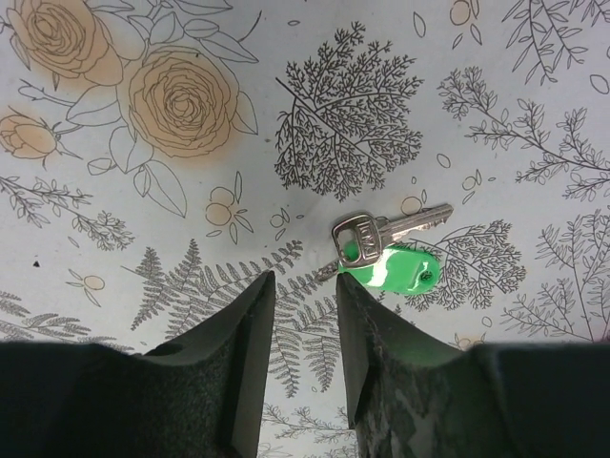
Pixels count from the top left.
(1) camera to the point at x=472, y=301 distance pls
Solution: 19.0 centimeters.
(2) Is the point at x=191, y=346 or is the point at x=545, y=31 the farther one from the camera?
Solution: The point at x=545, y=31.
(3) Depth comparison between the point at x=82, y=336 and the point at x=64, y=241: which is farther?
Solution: The point at x=82, y=336.
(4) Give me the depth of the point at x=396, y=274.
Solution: 17.4 centimeters.
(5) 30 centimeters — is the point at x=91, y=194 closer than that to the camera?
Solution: Yes.
